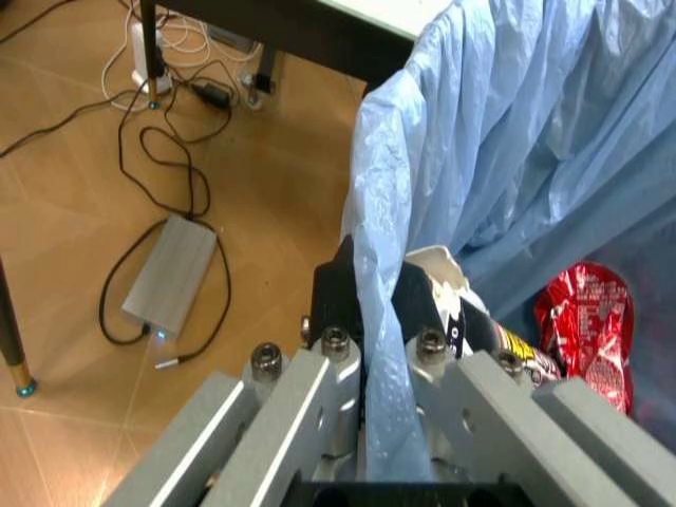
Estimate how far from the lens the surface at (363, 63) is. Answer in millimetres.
273

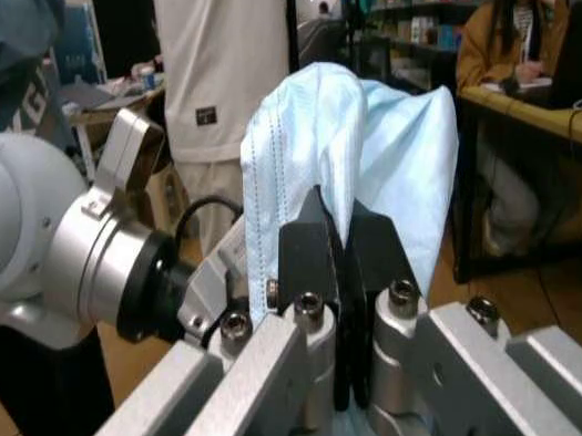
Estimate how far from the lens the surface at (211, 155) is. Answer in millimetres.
788

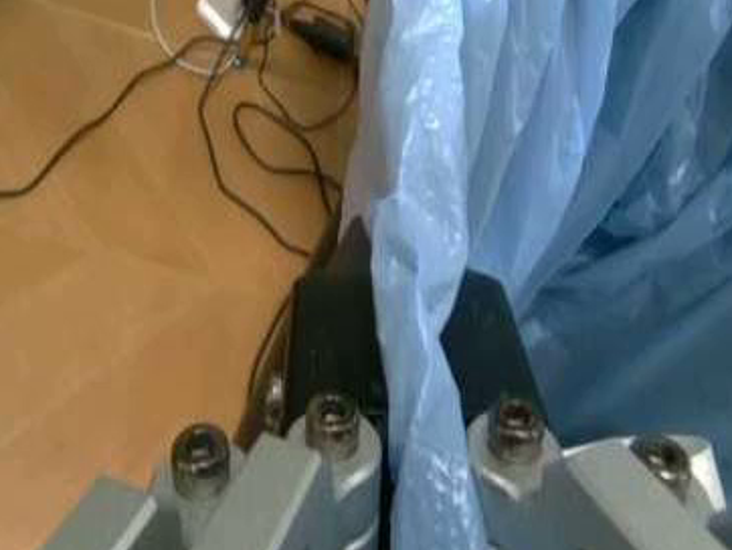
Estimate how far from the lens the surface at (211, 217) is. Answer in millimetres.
1063

